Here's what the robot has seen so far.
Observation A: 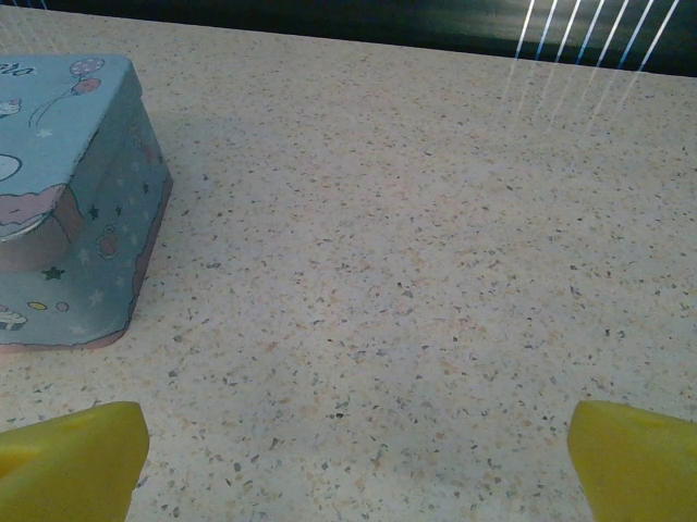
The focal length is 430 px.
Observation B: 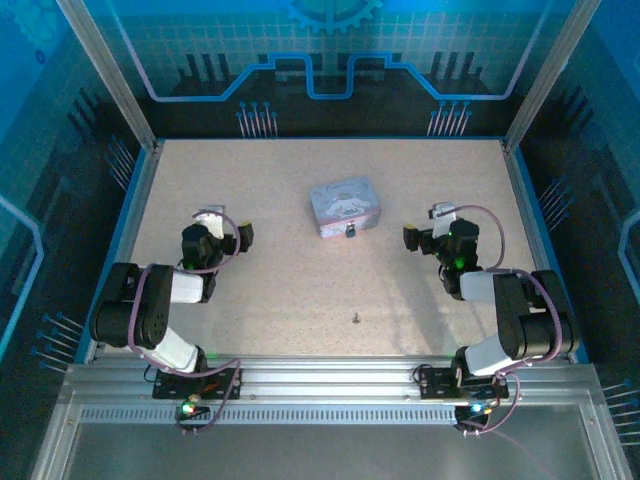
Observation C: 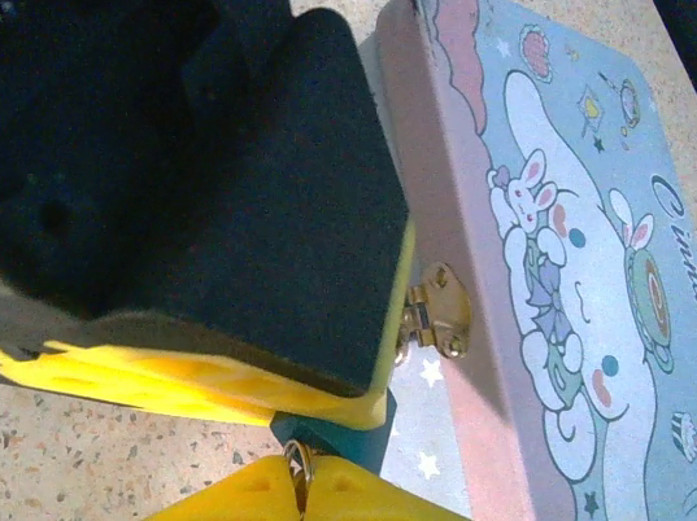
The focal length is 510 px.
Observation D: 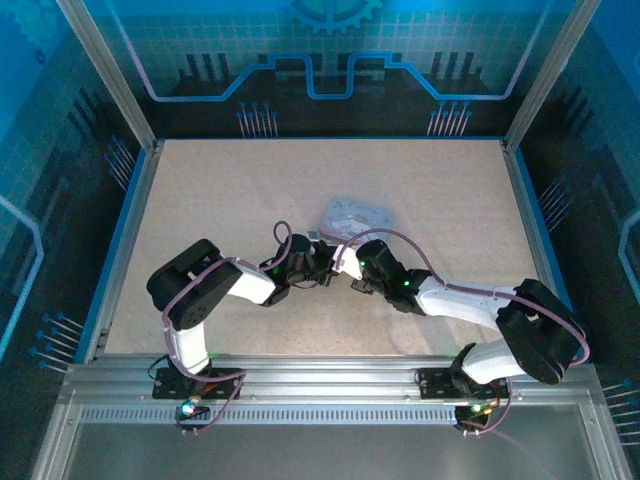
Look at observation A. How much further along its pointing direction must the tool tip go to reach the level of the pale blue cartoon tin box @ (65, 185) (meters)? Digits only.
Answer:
0.080
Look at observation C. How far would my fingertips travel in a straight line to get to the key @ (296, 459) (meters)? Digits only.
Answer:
0.008
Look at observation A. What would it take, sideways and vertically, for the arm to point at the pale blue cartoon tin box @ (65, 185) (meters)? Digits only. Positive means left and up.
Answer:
(+0.104, +0.031)
